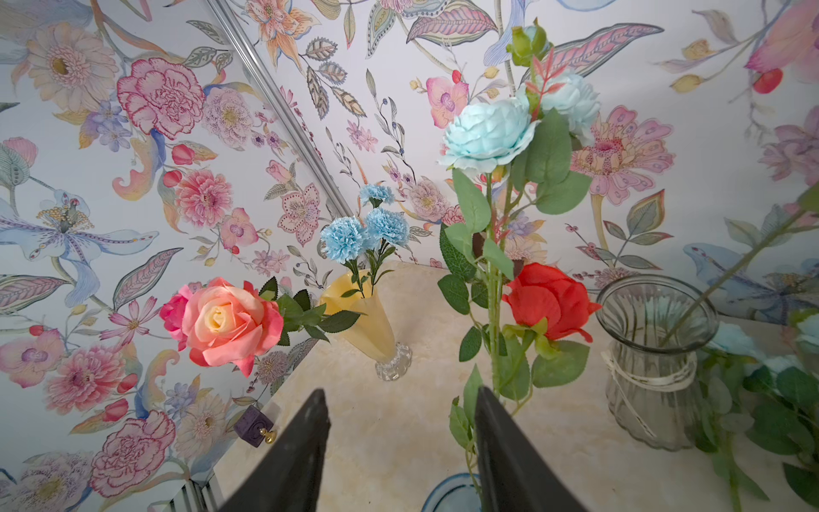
If someone looks at this photo as it is, which side, left or right, should they search for the vase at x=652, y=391? right
If an object at the centre and the vase were listed from left to right, would the vase be listed before or after the centre object? after
